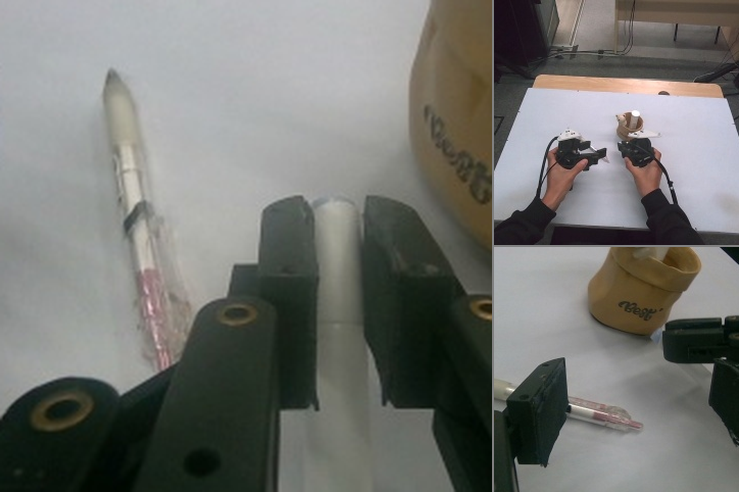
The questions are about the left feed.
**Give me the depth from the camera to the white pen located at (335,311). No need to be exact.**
Approximately 10 centimetres.

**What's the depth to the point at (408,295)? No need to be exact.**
I'd estimate 7 centimetres.

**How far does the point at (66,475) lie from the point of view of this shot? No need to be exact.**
Around 5 centimetres.

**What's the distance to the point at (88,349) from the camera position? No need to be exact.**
The camera is 16 centimetres from the point at (88,349).

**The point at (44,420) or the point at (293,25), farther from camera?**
That's the point at (293,25).

